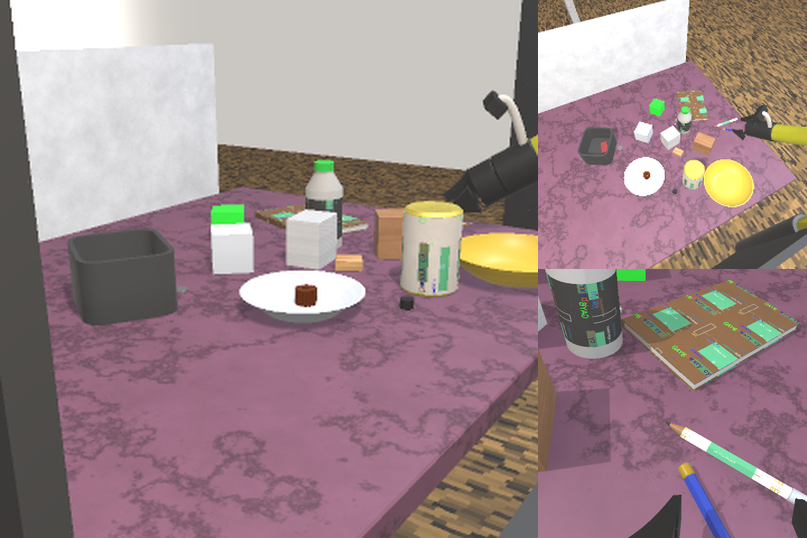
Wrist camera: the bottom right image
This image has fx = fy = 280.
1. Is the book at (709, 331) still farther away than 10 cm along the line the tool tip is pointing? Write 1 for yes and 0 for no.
1
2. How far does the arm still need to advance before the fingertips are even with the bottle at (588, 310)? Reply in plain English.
The remaining forward travel before the fingers are even with the bottle at (588, 310) is 11.8 cm.
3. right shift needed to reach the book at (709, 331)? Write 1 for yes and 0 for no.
0
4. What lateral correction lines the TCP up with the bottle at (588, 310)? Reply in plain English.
The side-to-side move that centers the gripper on the bottle at (588, 310) is 12.0 cm to the left.
